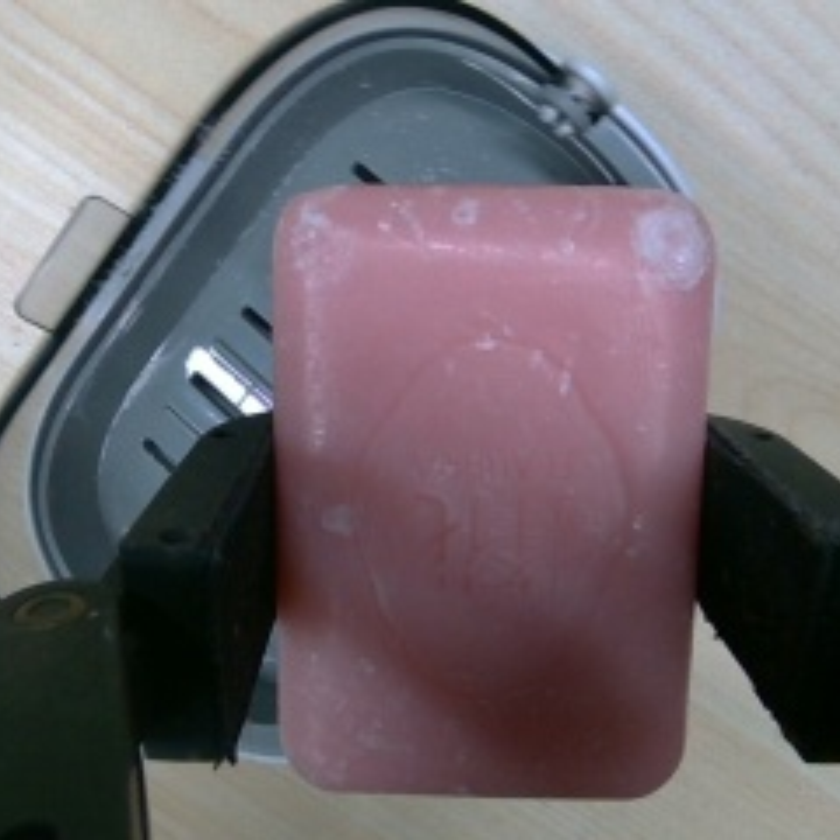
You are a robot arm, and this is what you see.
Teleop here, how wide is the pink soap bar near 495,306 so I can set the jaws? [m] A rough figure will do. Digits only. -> 0.05
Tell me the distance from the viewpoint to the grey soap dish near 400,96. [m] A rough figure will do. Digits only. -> 0.13
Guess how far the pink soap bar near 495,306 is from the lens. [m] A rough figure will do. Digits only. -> 0.08
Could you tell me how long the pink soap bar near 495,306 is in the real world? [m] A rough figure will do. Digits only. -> 0.07
